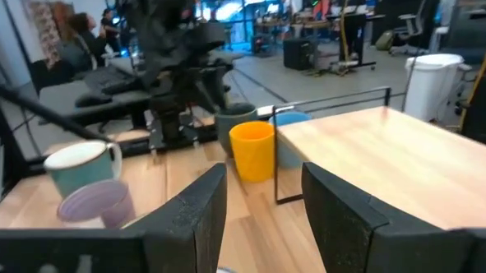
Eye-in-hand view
Prompt: whats the distance to the ribbed purple mug seen at column 100, row 200 from the gripper fingers
I need it in cm. Format: JSON
Response: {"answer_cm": 36.2}

Prompt: whats the distance to the green mug seen at column 81, row 165 from the gripper fingers
I need it in cm. Format: JSON
Response: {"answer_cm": 40.6}

